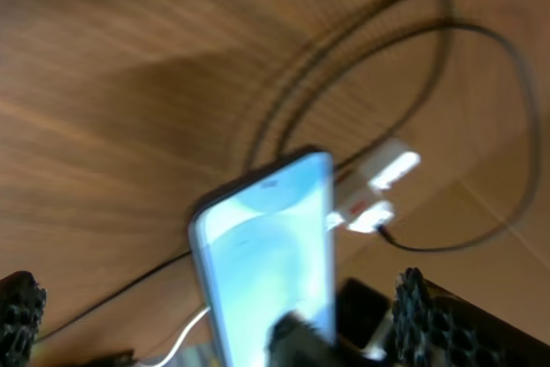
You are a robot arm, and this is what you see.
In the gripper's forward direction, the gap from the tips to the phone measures 62 mm.
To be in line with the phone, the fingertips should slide 17 mm to the right.
